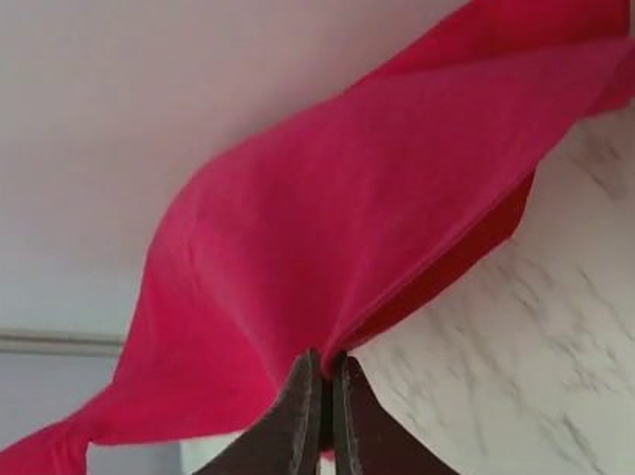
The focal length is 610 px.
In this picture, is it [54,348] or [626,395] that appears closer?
[626,395]

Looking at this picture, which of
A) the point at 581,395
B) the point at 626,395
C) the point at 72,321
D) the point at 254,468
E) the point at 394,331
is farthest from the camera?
the point at 72,321

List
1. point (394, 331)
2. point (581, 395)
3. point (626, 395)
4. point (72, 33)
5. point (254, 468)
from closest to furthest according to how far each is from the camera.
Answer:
point (254, 468)
point (626, 395)
point (581, 395)
point (72, 33)
point (394, 331)

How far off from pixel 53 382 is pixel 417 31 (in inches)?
29.02

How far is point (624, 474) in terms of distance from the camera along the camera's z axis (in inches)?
13.22

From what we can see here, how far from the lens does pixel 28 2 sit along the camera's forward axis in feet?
1.209

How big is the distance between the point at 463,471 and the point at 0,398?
683 mm

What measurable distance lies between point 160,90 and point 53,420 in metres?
0.614

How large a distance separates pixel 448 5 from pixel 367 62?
0.069 m

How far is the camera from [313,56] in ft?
1.428

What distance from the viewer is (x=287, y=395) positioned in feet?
0.369

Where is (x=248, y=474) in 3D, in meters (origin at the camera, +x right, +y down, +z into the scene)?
(-0.009, 0.031, 0.077)

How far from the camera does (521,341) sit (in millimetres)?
413

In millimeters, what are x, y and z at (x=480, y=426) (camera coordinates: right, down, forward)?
(120, 138, 430)

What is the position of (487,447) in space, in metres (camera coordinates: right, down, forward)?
(0.122, 0.152, 0.421)

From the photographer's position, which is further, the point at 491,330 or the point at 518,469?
the point at 491,330

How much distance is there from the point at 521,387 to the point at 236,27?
30.7 cm

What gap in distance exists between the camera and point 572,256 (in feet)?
1.281

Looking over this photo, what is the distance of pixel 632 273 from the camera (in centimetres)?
35.4

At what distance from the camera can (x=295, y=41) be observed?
420 mm

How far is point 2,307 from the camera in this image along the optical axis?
2.554 feet

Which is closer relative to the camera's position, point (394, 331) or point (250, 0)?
point (250, 0)

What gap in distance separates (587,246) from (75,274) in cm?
57.2
